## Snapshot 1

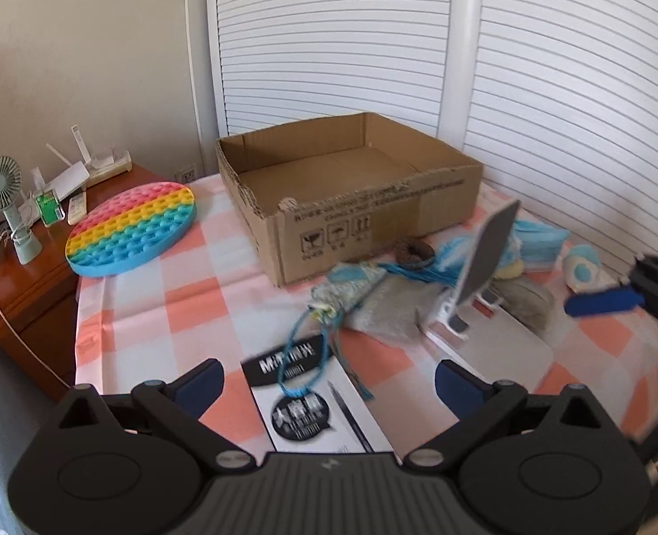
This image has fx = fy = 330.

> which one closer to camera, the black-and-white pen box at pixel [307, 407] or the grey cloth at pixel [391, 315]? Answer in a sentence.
Looking at the black-and-white pen box at pixel [307, 407] and the grey cloth at pixel [391, 315], the camera sits closer to the black-and-white pen box.
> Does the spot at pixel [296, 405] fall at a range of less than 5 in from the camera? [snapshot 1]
nope
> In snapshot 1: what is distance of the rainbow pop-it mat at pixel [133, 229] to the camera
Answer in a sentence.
The distance from the camera to the rainbow pop-it mat at pixel [133, 229] is 14.2 in.
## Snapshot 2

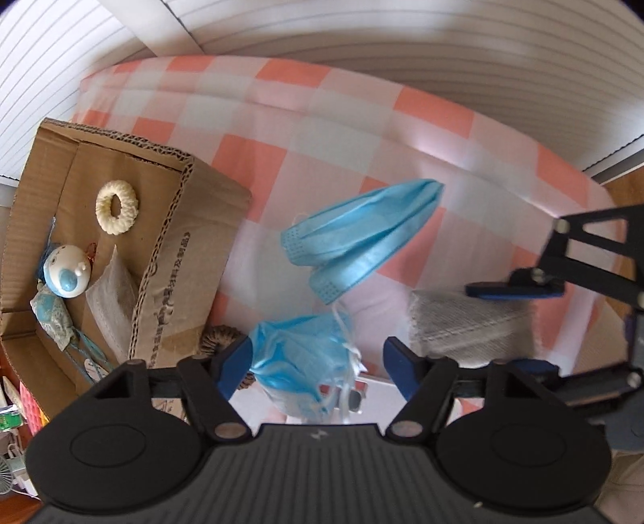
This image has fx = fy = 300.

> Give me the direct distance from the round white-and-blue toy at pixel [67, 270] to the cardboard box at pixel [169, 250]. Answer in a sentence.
The round white-and-blue toy at pixel [67, 270] and the cardboard box at pixel [169, 250] are 5.5 in apart.
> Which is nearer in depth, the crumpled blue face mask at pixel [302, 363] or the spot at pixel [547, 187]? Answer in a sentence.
Looking at the crumpled blue face mask at pixel [302, 363] and the spot at pixel [547, 187], the camera sits closer to the crumpled blue face mask at pixel [302, 363].
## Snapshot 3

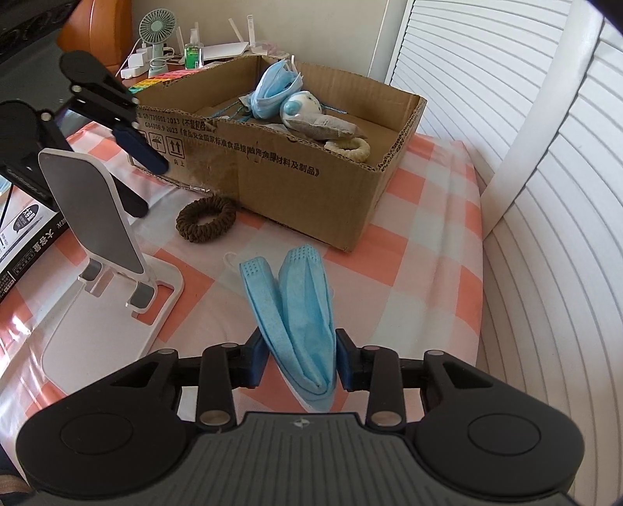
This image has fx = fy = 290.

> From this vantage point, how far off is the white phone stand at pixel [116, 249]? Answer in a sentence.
The depth of the white phone stand at pixel [116, 249] is 5.3 in.
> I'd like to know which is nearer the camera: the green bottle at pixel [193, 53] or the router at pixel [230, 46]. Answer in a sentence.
Between the router at pixel [230, 46] and the green bottle at pixel [193, 53], the nearer to the camera turns out to be the green bottle.
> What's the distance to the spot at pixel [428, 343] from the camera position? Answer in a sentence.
Along the camera's viewing axis, the spot at pixel [428, 343] is 7.0 in out.
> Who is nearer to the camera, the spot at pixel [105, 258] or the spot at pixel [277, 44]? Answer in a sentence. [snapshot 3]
The spot at pixel [105, 258] and the spot at pixel [277, 44] differ in depth, and the closer of them is the spot at pixel [105, 258].
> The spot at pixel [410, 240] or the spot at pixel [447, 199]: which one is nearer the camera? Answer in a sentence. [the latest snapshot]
From the camera's viewpoint, the closer of the spot at pixel [410, 240] and the spot at pixel [447, 199] is the spot at pixel [410, 240].
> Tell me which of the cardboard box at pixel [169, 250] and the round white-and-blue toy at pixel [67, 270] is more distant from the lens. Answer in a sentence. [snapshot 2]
Out of the cardboard box at pixel [169, 250] and the round white-and-blue toy at pixel [67, 270], the one further from the camera is the round white-and-blue toy.
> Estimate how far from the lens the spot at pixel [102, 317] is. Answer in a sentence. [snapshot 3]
The image puts the spot at pixel [102, 317] at a depth of 6.3 in.
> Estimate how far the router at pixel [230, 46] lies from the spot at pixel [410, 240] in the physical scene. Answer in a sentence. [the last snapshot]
The spot at pixel [410, 240] and the router at pixel [230, 46] are 33.6 in apart.
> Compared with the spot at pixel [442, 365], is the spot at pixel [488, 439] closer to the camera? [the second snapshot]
yep
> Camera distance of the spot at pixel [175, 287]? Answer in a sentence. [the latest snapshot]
The spot at pixel [175, 287] lies at roughly 7.2 in from the camera.
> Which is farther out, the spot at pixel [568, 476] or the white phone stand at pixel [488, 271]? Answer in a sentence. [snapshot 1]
Seen from the camera, of the spot at pixel [568, 476] and the white phone stand at pixel [488, 271] the further one is the white phone stand at pixel [488, 271].
